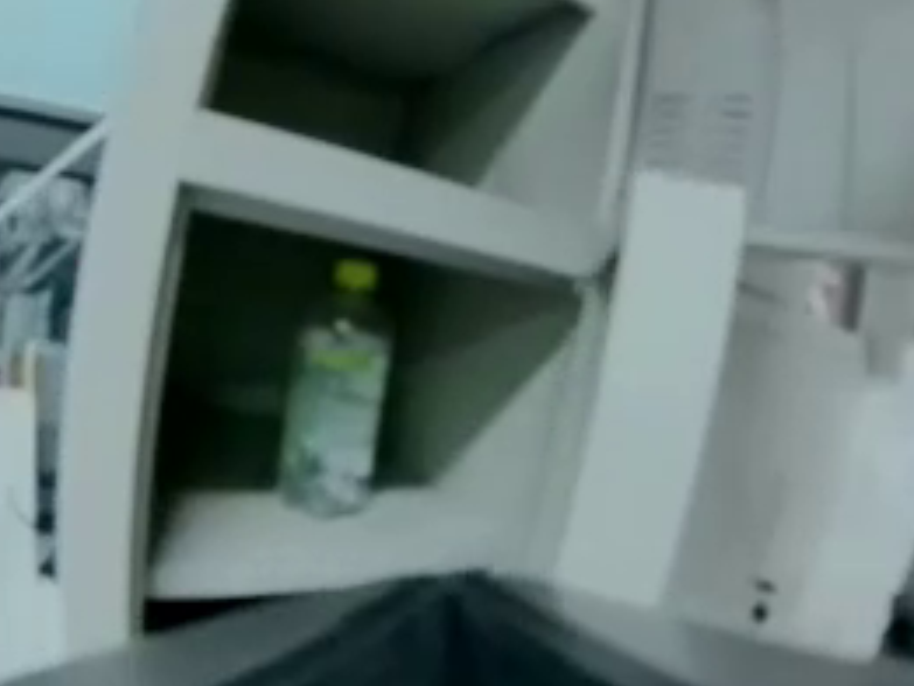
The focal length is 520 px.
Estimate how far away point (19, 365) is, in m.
0.744
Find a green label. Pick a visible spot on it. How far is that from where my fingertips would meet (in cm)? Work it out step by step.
Where the fingertips would meet: pixel (475, 557), depth ≈ 11.0 cm
Green label: pixel (337, 383), depth ≈ 35.8 cm
Forward = object depth − fingertip depth = 35.8 − 11.0 = 24.8 cm
Right of the fingertips ≈ -7.9 cm
Down from the fingertips ≈ -0.7 cm
Distance = √(forward² + right² + down²) = √(24.8² + (-7.9)² + (-0.7)²) = 26.0 cm
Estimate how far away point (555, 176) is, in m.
0.395
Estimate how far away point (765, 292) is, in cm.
43.2
